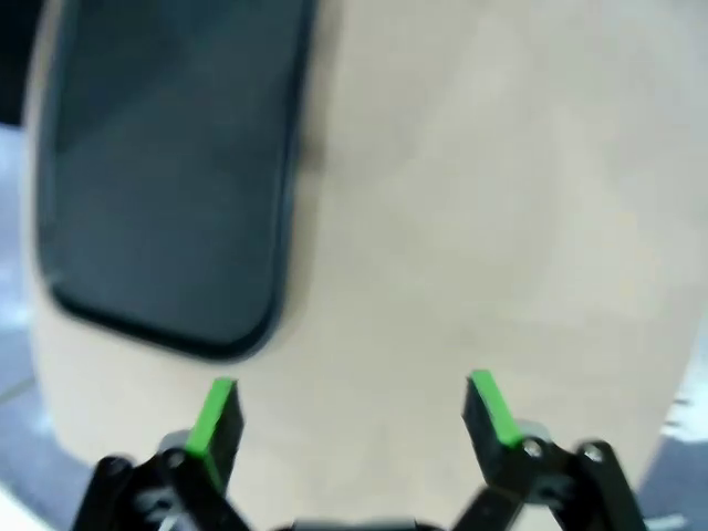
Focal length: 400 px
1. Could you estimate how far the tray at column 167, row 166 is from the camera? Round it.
10 inches
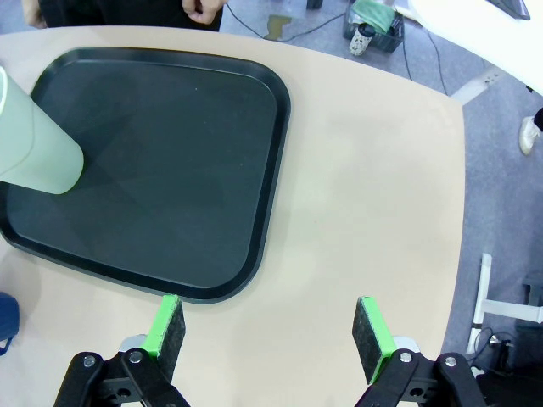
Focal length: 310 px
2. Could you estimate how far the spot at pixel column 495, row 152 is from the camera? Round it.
52 inches
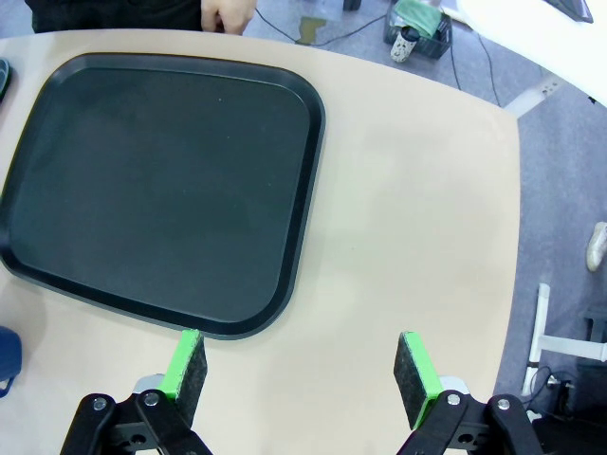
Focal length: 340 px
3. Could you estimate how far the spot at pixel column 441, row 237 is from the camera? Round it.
13 inches
